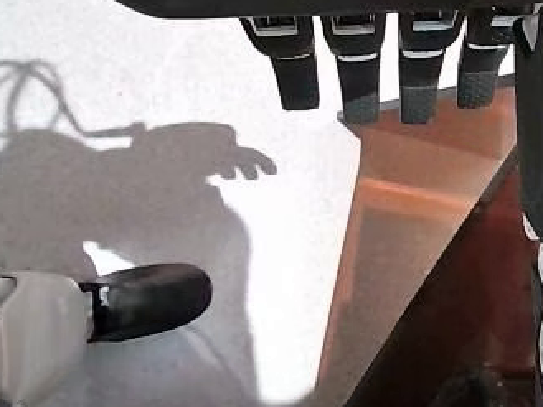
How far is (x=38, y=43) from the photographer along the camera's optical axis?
56.5cm

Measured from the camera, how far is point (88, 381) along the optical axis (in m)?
0.552

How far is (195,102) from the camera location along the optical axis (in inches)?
23.32

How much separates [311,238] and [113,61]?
0.275m

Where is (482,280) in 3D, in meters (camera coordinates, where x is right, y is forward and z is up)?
(0.146, 0.360, -0.055)

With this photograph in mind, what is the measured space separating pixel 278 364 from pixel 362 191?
21.2 centimetres

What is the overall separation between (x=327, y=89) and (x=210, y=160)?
165 mm

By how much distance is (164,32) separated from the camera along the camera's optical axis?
591mm

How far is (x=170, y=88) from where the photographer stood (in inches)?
23.13

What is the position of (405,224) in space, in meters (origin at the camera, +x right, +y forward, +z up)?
(0.163, 0.648, -0.027)

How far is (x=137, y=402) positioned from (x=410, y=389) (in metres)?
0.264

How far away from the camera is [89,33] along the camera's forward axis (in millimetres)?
574

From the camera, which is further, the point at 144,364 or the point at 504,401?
the point at 144,364

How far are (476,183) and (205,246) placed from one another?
14.04 inches

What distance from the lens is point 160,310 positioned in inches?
20.92

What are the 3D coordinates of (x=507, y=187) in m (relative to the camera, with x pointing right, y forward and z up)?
(0.146, 0.315, 0.009)

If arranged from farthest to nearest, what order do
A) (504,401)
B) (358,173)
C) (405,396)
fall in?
1. (358,173)
2. (405,396)
3. (504,401)

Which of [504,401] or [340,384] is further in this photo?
[340,384]

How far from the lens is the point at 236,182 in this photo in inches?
23.54

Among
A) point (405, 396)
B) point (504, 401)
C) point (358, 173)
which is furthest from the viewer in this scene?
point (358, 173)

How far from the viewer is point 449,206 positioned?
668mm

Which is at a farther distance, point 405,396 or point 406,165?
point 406,165

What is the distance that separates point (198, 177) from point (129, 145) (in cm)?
7.3
